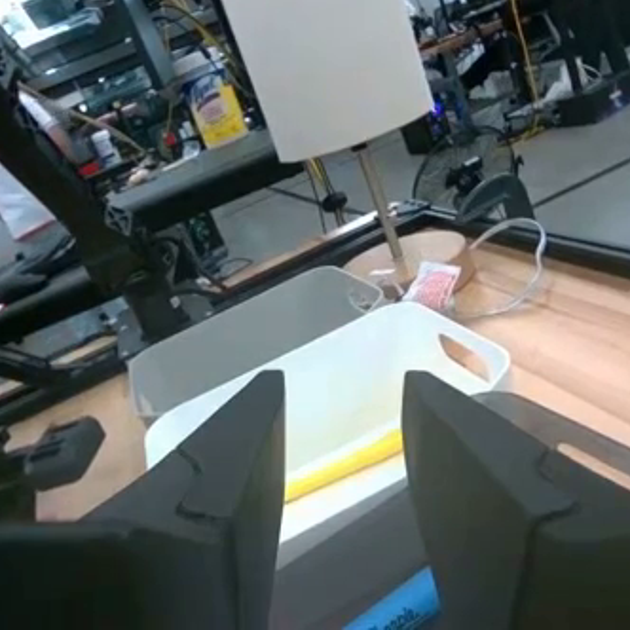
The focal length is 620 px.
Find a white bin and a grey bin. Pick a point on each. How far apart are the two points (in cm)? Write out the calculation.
White bin: at (344, 372), depth ≈ 38.6 cm
Grey bin: at (319, 300), depth ≈ 53.5 cm
Difference in the image plane ≈ 4.4 cm
Depth difference = 53.5 − 38.6 = 14.9 cm
Total distance = √(difference in the image plane² + depth difference²) = √(4.4² + 14.9²) = 15.5 cm
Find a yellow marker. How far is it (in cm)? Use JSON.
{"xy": [369, 456], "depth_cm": 34.3}
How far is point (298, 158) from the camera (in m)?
0.581
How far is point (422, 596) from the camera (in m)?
0.240
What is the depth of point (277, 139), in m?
0.589
